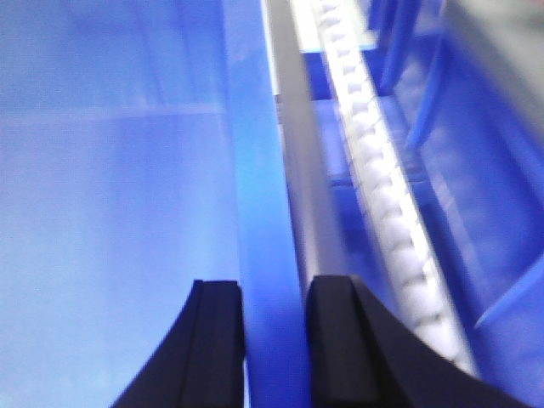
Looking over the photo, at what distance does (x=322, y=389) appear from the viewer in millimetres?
77

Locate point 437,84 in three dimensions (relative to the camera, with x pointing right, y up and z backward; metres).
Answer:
(0.159, 0.102, -0.405)

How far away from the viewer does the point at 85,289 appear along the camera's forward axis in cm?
26.7

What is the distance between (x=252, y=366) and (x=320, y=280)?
0.03 m

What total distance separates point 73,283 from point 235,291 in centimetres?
20.5

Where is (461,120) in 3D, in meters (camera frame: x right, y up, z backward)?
(0.166, 0.062, -0.372)

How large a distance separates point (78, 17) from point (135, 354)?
208 millimetres

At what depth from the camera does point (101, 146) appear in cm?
31.5

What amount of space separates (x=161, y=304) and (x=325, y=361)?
0.662 ft

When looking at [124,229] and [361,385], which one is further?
[124,229]

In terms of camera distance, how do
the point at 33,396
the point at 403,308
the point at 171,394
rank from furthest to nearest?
the point at 403,308 > the point at 33,396 > the point at 171,394

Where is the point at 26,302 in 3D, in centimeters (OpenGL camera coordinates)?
(-15.4, -7.0, -26.7)

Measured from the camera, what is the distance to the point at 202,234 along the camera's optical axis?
0.29 m

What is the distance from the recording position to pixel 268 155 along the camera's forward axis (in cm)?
16.4

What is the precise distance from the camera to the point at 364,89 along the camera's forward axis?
1.564 feet

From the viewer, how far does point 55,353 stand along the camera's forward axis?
0.828 ft

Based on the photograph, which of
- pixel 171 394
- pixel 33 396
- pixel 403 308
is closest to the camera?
pixel 171 394

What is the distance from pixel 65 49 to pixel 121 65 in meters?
0.04

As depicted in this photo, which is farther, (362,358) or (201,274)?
(201,274)

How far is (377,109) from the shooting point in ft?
1.53

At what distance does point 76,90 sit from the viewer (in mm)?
313

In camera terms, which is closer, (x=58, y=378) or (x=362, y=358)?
(x=362, y=358)

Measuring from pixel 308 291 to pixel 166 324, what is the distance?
17.8 cm
